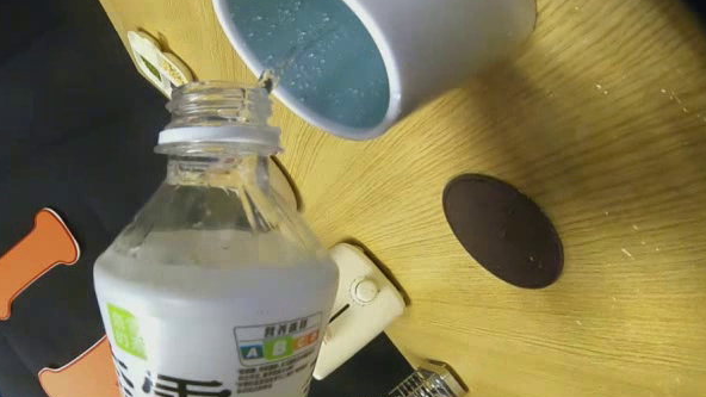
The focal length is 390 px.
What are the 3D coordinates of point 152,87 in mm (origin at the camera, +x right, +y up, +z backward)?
(-445, 324, -813)

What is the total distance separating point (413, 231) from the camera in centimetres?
36.2

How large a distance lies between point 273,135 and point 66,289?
832 mm

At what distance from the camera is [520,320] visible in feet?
0.97

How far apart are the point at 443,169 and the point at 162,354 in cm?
23.1

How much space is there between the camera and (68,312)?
2.062 ft

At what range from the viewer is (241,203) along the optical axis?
8.4cm

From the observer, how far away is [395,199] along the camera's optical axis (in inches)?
13.66

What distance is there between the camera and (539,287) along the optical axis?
251 millimetres

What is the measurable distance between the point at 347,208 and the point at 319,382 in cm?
50.6

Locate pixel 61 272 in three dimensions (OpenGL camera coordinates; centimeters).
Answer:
(-61.5, -16.6, -65.0)

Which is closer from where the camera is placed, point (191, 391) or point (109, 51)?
point (191, 391)

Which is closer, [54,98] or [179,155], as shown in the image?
[179,155]

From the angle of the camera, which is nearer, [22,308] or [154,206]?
[154,206]

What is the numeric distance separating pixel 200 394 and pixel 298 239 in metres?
0.04

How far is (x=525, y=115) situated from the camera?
18.0cm

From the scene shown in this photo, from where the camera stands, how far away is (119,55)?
824 mm

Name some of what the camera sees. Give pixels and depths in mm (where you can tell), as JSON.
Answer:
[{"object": "cup", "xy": [381, 24]}, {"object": "table", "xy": [631, 322]}, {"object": "coaster", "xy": [502, 230], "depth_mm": 252}]
